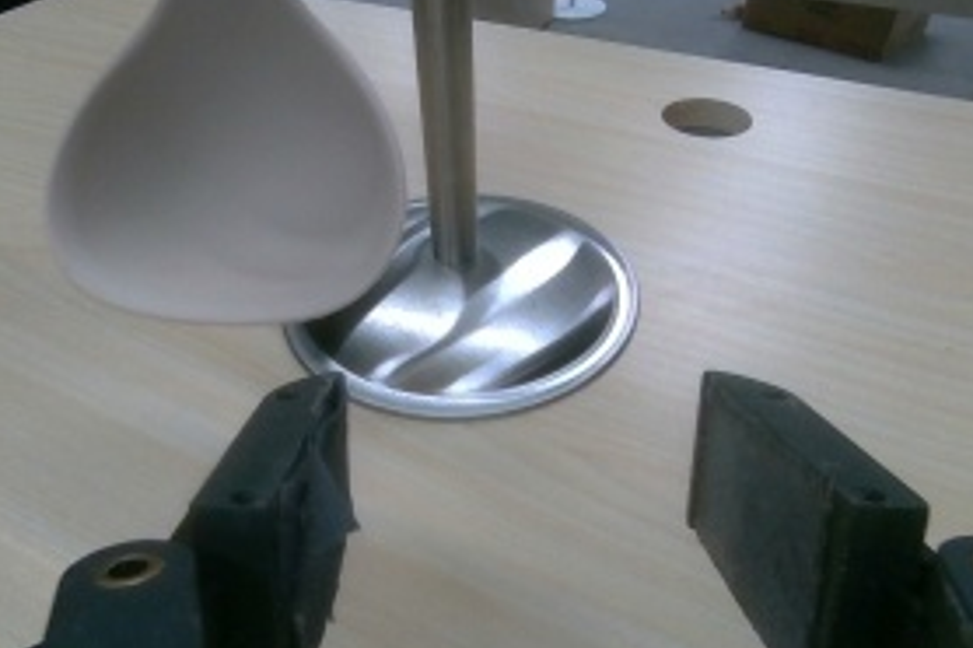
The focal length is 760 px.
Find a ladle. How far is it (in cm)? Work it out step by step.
Location: (225, 194)
Opposite edges: (64, 140), (393, 140)
Span in pixels = 393 - 64 = 329 px
Actual span: about 7.8 cm
Depth = focal length * actual span / span in pixels = 760 * 7.8 / 329 = 18.0 cm
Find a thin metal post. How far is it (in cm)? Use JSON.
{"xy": [435, 33], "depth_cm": 24.7}
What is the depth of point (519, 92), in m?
0.461
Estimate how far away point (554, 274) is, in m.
0.324
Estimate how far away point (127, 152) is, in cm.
18.3
